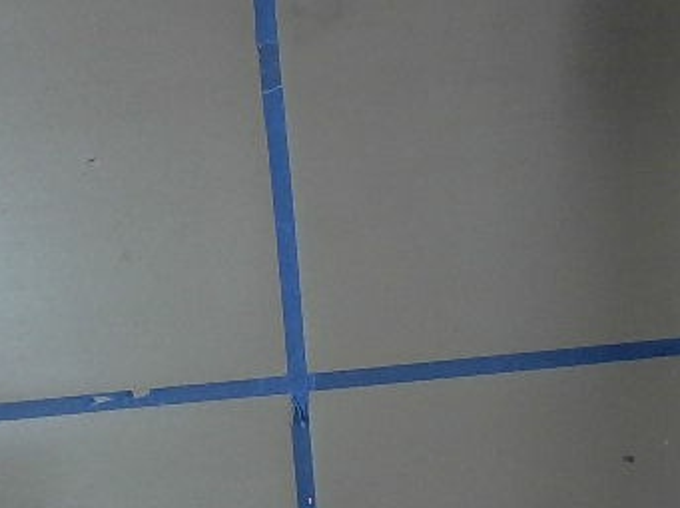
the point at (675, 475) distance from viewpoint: 53 cm
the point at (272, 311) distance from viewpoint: 48 cm
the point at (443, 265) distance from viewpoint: 48 cm
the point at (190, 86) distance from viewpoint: 45 cm
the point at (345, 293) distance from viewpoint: 48 cm
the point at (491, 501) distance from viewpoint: 52 cm
